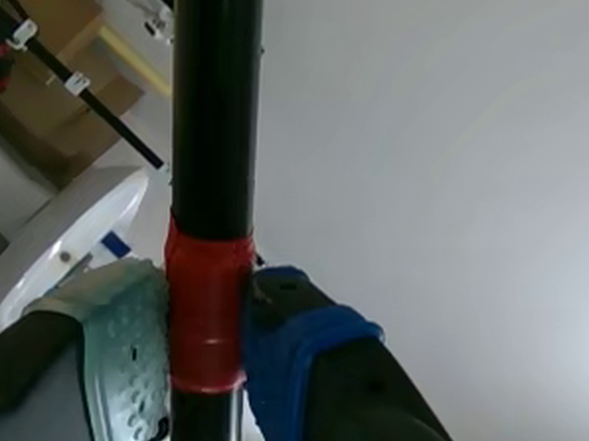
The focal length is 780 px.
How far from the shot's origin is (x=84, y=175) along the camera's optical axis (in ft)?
7.10

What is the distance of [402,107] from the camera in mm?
1708

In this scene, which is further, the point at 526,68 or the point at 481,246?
the point at 481,246

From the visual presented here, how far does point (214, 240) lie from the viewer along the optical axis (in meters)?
0.11

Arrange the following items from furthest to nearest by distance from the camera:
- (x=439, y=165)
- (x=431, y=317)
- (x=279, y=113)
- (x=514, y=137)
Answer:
(x=431, y=317)
(x=279, y=113)
(x=439, y=165)
(x=514, y=137)

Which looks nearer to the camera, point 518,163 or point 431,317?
point 518,163

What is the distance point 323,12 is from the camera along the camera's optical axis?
5.474 feet

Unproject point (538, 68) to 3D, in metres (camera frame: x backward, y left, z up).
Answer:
(-1.414, -0.437, 0.272)

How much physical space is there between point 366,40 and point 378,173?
1.251ft

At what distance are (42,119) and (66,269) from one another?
46.0 cm

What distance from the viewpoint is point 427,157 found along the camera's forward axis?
1760 millimetres

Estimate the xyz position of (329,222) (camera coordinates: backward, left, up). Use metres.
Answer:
(-2.206, -0.097, -0.008)

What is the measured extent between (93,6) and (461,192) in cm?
112.9

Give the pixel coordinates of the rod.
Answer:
(218, 38)

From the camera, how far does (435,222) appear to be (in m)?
1.90

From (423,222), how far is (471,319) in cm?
33.1

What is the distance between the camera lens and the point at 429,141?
67.71 inches

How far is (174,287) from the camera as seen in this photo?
118 mm
